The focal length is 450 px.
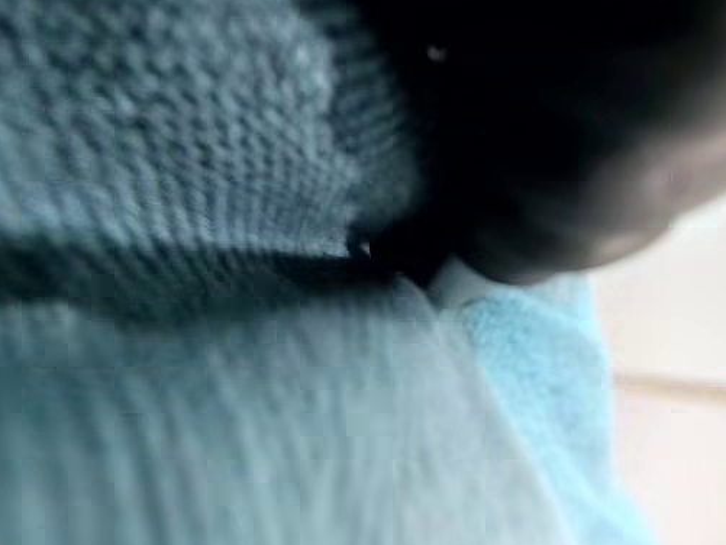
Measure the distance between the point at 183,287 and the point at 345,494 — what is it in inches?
1.87

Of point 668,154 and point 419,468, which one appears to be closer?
point 668,154

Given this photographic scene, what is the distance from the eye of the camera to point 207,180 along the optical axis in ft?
0.265

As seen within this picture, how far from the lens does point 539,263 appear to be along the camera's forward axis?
0.229ft

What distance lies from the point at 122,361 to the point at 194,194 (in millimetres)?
29

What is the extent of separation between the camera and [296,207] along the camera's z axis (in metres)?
0.091

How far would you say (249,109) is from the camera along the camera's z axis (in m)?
0.076

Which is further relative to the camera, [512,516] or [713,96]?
[512,516]

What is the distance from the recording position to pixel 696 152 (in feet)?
0.191

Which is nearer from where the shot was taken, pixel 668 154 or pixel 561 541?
pixel 668 154

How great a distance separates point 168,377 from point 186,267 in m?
0.020

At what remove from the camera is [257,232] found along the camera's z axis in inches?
3.57

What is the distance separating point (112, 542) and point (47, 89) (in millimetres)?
61

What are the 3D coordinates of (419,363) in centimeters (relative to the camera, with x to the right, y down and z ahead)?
(1.3, 2.1, 10.3)

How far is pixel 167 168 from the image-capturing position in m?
0.077

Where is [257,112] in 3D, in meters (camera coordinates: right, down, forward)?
(-0.017, -0.026, 0.077)

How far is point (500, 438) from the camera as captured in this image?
11.3 centimetres

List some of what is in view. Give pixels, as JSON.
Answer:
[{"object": "teal fabric", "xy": [148, 412]}]
